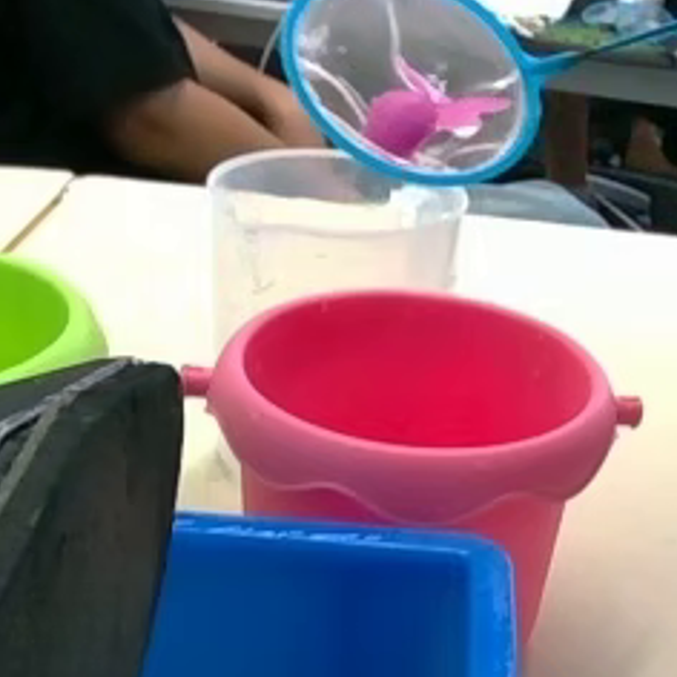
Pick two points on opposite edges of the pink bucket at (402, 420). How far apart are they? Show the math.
Physical size: about 10.5 cm
Opposite edges: (231, 344), (572, 496)
Apparent size = sqrt((572 - 231)^2 + (496 - 344)^2) = 373 px
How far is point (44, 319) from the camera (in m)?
0.336
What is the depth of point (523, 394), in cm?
35.1
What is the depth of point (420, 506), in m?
0.276
